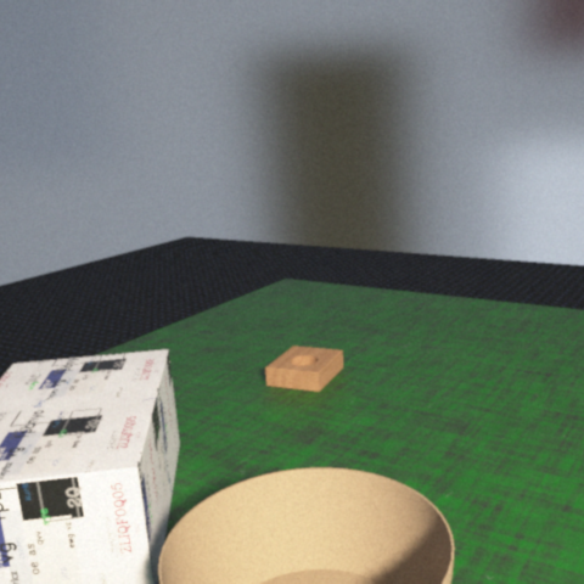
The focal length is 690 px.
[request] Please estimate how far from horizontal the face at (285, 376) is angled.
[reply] roughly 89°
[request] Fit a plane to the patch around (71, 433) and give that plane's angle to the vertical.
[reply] roughly 90°
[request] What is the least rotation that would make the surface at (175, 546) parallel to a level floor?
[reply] roughly 84°
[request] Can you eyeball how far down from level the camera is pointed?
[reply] roughly 15°
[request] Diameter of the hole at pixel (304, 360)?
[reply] roughly 28 millimeters
